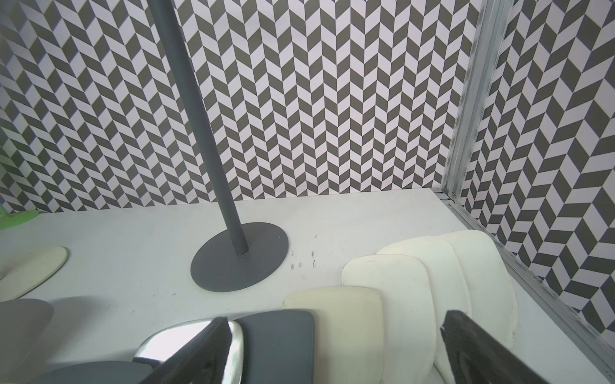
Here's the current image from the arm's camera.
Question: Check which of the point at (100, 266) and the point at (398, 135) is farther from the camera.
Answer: The point at (398, 135)

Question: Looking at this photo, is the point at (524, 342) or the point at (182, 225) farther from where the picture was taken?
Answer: The point at (182, 225)

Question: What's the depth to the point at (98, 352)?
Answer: 21.4 cm

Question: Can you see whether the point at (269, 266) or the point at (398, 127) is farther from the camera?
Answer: The point at (398, 127)

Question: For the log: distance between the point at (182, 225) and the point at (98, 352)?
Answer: 20.9 cm

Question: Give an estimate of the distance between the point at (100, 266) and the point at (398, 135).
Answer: 55.1 cm

